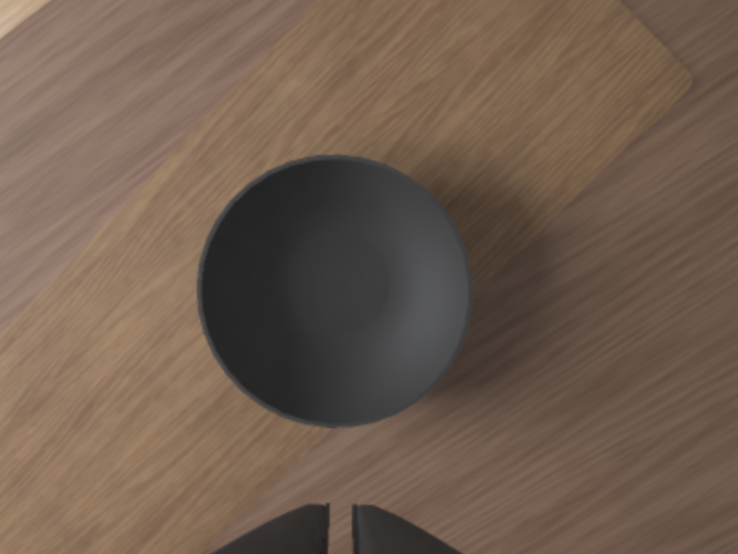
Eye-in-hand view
[request] How far off is the bowl at (334, 290) from whoever took this picture? Report lengths in cm. Roughly is fine. Leave out the unit.
[reply] 51
[request] What's the distance from my viewpoint to the spot at pixel (642, 208)? Report lengths in cm. Roughly is fine. Leave out the unit.
[reply] 50
[request] Quick sanity check: the spot at pixel (301, 106) more than 100 cm out from the camera? (yes/no)
[reply] No.
[request] the depth at the spot at pixel (511, 237)? Report lengths in cm. Roughly is fine. Leave out the unit.
[reply] 50
[request] What's the distance from my viewpoint to the spot at pixel (199, 503)? Report lengths in cm. Roughly is fine. Leave out the unit.
[reply] 54
